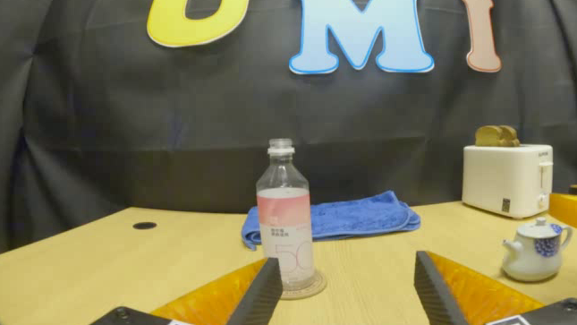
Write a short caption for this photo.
Gripper facing a tabletop of household items

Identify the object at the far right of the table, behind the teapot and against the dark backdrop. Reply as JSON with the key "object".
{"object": "white toaster with bread slices"}

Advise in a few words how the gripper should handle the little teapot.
Grip gently and keep it upright

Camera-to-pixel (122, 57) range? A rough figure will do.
Around 692 millimetres.

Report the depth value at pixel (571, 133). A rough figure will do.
Around 646 millimetres.

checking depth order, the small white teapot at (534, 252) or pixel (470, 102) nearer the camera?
The small white teapot at (534, 252).

